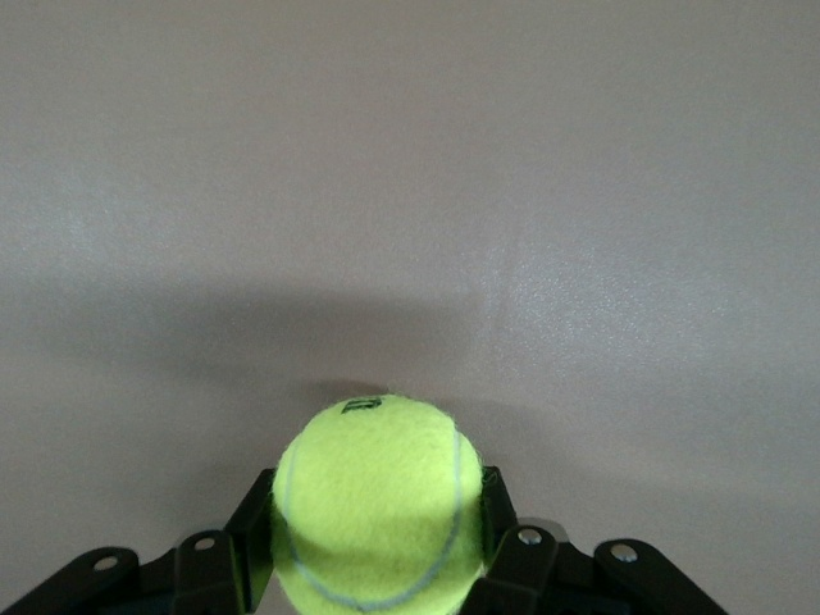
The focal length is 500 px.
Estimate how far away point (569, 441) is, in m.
0.185
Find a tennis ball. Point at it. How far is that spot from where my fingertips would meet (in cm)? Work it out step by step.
Where the fingertips would meet: at (380, 490), depth ≈ 16.4 cm
Tennis ball: at (377, 486), depth ≈ 12.8 cm
Ahead = object depth - fingertip depth = 12.8 - 16.4 = -3.6 cm
Right of the fingertips ≈ 0.2 cm
Down from the fingertips ≈ -1.4 cm
Total distance = √(ahead² + right² + down²) = √((-3.6)² + 0.2² + (-1.4)²) = 3.9 cm
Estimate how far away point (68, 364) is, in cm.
19.0
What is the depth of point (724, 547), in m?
0.183
